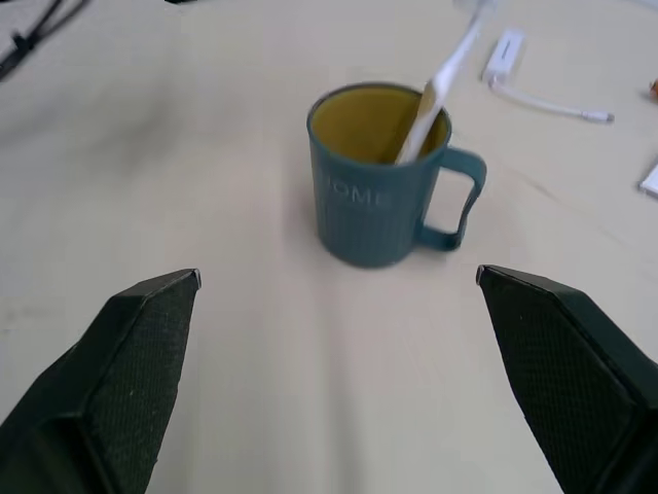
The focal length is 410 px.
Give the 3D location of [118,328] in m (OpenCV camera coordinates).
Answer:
(-0.034, 0.014, 0.066)

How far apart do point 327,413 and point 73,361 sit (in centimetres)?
18.1

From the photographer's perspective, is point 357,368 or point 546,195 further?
point 546,195

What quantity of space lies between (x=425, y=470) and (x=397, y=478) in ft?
0.047

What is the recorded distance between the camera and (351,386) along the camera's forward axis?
0.229 metres

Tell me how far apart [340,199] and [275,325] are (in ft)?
0.294

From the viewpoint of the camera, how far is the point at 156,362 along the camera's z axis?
0.075m

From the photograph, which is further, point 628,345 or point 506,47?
point 506,47

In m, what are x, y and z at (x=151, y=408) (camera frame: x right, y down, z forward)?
(-0.031, 0.029, 0.072)

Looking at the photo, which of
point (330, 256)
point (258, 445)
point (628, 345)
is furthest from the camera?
point (330, 256)

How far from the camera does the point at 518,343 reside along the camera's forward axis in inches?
3.30

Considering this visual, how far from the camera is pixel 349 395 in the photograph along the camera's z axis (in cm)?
22.6

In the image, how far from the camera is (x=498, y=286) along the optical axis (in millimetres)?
94

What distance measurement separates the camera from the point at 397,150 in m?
0.265

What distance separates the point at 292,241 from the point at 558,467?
0.237 metres

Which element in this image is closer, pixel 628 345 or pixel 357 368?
pixel 628 345

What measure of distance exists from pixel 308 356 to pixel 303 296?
0.134 feet

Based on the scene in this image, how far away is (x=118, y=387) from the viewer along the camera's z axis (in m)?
0.062

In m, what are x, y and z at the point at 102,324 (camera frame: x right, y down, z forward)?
(-0.037, 0.013, 0.067)

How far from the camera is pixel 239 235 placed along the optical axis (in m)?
0.301

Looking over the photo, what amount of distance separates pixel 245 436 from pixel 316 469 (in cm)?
4.1

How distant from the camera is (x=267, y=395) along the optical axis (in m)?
0.228

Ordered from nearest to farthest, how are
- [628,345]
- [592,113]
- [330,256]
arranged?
1. [628,345]
2. [330,256]
3. [592,113]
